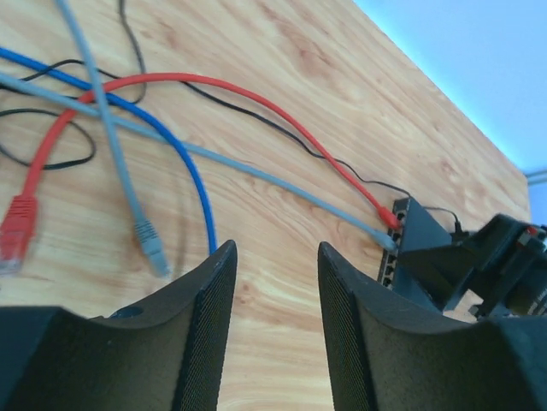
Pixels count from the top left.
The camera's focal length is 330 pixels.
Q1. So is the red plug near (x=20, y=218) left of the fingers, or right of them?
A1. Left

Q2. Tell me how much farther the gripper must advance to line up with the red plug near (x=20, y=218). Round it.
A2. 3cm

